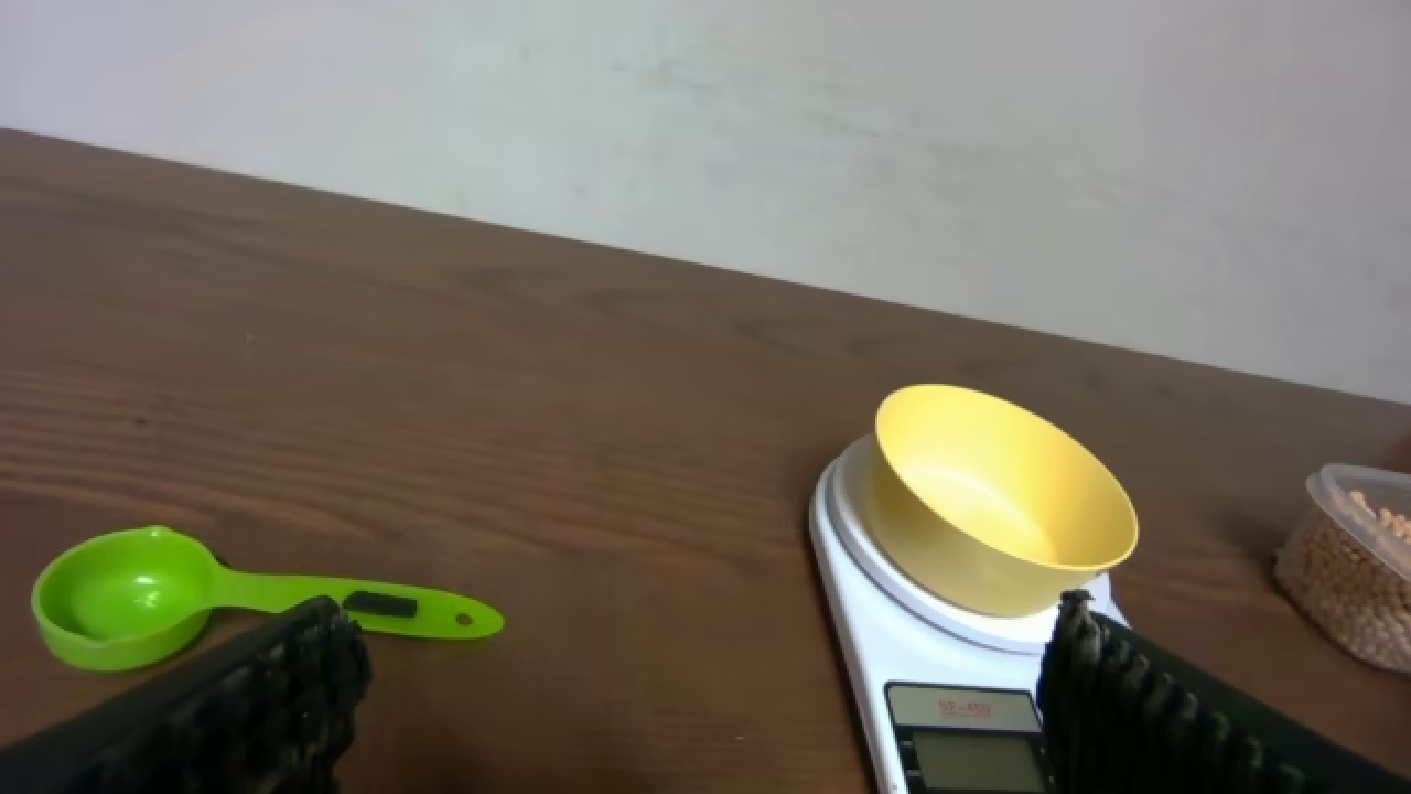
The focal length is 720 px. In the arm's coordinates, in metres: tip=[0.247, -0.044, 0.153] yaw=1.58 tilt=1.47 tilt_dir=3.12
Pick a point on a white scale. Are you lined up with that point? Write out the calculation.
White scale: at (942, 660)
Spot straight below the gripper: below the picture
Gap right in the picture ~ 0.134 m
Gap up in the picture ~ 0.128 m
Picture right, in the arm's axes = (cos(yaw), sin(yaw)) = (cos(1.58), sin(1.58)) = (-0.009, 1.000)
Picture up, in the arm's axes = (-sin(yaw), cos(yaw)) = (-1.000, -0.009)
Move = gap right * picture right + gap up * picture up = 0.134 * (-0.009, 1.000) + 0.128 * (-1.000, -0.009) = (-0.129, 0.133) m
Goal = tip + move = (0.247, -0.044) + (-0.129, 0.133) = (0.118, 0.089) m
Distance to move = sqrt((-0.129)**2 + 0.133**2) = 0.185 m
Lined up (within 0.02 m)? 0.185 >= 0.02, so no
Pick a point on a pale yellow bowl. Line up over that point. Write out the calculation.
Pale yellow bowl: at (1002, 517)
Spot straight below the gripper: below the picture
Gap right in the picture ~ 0.179 m
Gap up in the picture ~ 0.203 m
Picture right, in the arm's axes = (cos(yaw), sin(yaw)) = (cos(1.58), sin(1.58)) = (-0.009, 1.000)
Picture up, in the arm's axes = (-sin(yaw), cos(yaw)) = (-1.000, -0.009)
Move = gap right * picture right + gap up * picture up = 0.179 * (-0.009, 1.000) + 0.203 * (-1.000, -0.009) = (-0.205, 0.177) m
Goal = tip + move = (0.247, -0.044) + (-0.205, 0.177) = (0.042, 0.133) m
Distance to move = sqrt((-0.205)**2 + 0.177**2) = 0.271 m
Already lined up (within 0.02 m)? 0.271 >= 0.02, so no
